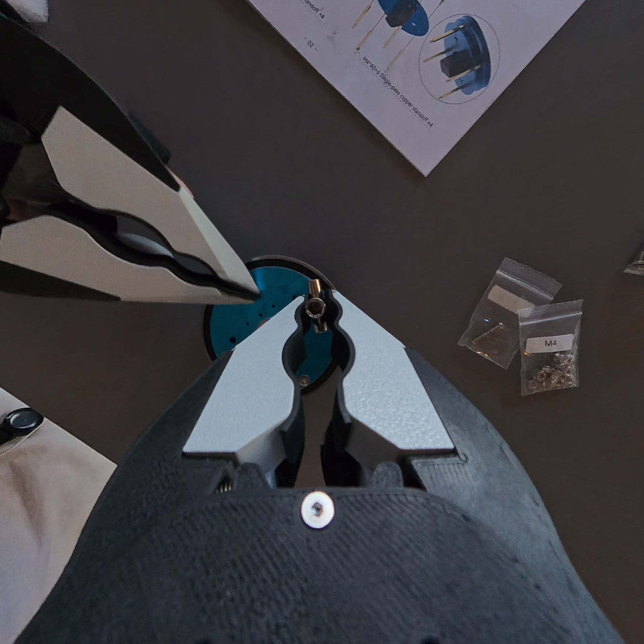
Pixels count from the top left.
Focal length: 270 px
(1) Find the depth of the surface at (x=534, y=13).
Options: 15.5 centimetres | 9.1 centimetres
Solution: 15.5 centimetres
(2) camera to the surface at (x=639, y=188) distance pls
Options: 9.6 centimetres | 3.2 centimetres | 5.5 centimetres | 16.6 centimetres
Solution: 16.6 centimetres
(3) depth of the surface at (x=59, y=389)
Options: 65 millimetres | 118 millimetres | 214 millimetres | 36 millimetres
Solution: 214 millimetres
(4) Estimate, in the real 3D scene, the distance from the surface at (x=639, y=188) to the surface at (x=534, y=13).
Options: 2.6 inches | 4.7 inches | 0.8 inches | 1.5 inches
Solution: 4.7 inches
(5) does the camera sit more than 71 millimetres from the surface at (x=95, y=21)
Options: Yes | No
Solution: Yes
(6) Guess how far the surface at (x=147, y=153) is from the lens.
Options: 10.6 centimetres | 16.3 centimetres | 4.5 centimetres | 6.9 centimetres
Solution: 10.6 centimetres
